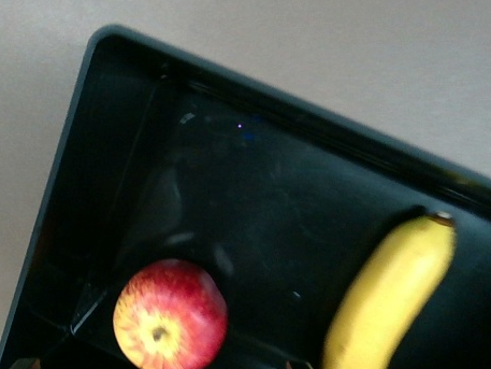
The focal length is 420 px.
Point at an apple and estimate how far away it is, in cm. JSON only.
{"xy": [170, 318], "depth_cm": 25.3}
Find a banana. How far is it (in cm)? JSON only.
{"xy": [406, 267], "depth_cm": 24.8}
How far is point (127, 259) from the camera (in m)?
0.322
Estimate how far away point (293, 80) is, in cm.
27.0
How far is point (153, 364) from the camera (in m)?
0.263
